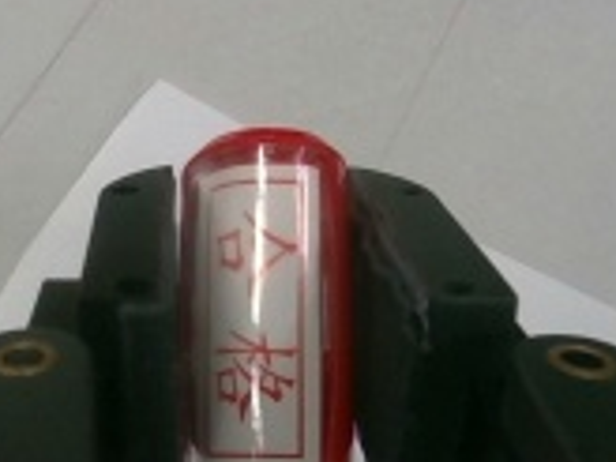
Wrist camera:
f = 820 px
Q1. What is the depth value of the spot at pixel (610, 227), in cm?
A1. 22.9 cm

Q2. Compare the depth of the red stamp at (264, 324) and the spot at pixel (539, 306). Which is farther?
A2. the spot at pixel (539, 306)

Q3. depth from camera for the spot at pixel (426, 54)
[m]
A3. 0.244 m

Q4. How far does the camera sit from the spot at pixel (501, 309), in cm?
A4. 8.5 cm

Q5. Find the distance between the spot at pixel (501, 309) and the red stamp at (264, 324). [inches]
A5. 1.2 in

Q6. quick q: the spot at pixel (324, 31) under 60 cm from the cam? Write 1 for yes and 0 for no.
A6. 1

